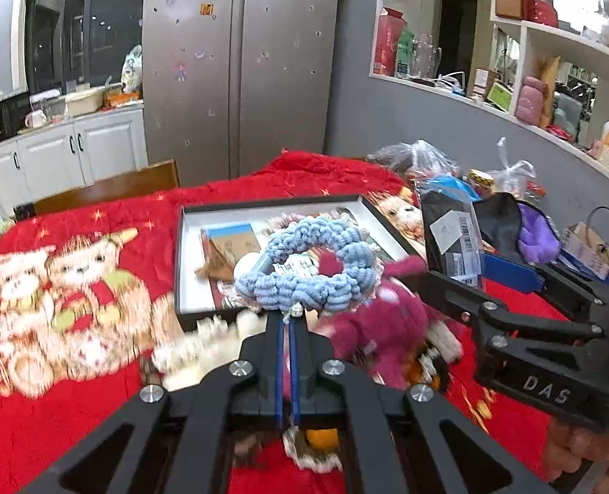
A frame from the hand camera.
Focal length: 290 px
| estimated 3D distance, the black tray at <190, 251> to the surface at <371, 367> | 278 millimetres. |
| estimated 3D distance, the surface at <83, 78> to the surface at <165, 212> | 1830 millimetres. |
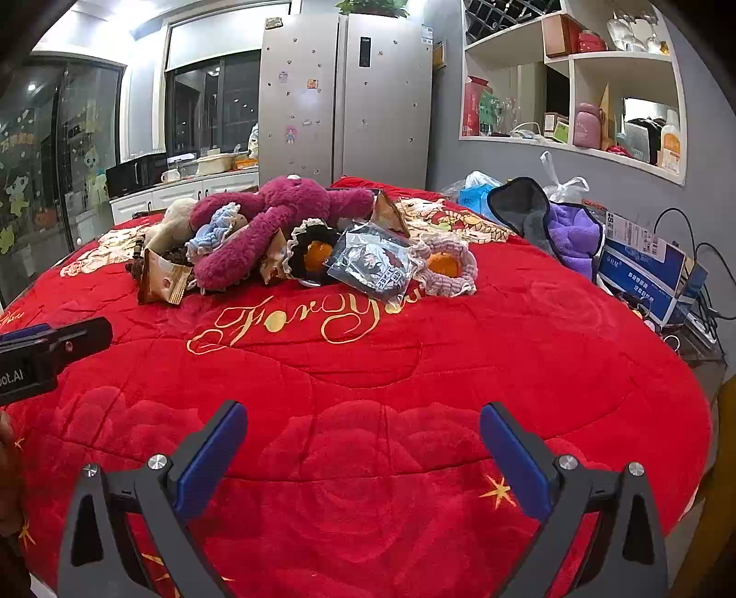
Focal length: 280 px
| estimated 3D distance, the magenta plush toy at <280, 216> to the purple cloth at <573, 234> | 401 millimetres. |
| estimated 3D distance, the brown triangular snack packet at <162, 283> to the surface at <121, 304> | 69 millimetres. |
